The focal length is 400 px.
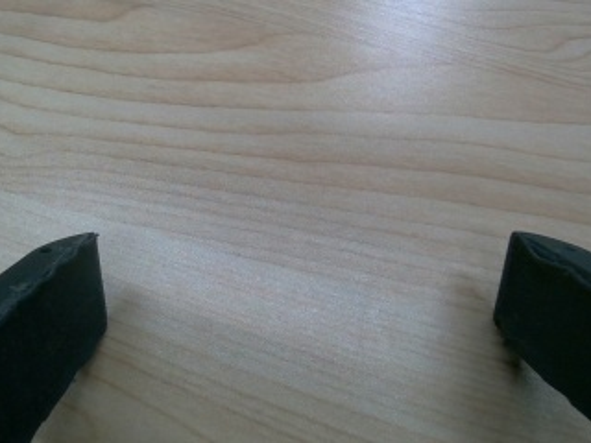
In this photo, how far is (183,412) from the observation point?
0.086m

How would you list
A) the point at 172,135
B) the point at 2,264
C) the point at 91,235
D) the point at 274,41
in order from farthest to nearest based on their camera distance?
the point at 274,41
the point at 172,135
the point at 2,264
the point at 91,235

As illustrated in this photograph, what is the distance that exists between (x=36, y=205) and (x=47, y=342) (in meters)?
0.058

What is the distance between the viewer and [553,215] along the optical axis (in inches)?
4.59

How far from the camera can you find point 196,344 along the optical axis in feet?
0.305

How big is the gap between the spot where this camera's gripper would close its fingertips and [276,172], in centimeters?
2.2

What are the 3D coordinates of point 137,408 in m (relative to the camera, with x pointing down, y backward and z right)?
(0.041, -0.086, -0.035)

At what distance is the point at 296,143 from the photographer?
0.122 metres

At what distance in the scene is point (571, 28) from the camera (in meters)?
0.153

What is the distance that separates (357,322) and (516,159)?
0.235 ft

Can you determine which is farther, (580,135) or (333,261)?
(580,135)

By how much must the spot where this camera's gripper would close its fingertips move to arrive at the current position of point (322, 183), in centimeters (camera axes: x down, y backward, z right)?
(-1.7, -0.3, 0.7)

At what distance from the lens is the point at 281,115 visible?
12.6 centimetres

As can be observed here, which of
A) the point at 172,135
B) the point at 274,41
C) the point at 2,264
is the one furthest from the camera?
the point at 274,41

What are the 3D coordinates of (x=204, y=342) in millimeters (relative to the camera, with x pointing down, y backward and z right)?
(29, -93, -22)

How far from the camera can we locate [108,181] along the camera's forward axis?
0.111 meters

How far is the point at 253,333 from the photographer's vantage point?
95mm

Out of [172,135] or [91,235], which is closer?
[91,235]

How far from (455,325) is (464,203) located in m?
0.035

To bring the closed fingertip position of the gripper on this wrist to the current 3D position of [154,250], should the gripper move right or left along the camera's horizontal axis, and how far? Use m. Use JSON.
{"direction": "left", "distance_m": 0.037}

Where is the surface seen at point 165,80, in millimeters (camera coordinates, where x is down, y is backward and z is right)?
(-47, -130, -43)

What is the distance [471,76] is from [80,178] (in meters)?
0.129

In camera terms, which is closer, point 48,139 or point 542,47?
point 48,139

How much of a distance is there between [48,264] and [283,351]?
54 millimetres

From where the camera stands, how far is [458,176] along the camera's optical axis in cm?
12.0

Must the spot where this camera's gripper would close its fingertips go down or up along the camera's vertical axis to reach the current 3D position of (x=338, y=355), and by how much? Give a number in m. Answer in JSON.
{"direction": "down", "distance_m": 0.025}

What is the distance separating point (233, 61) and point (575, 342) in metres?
0.120
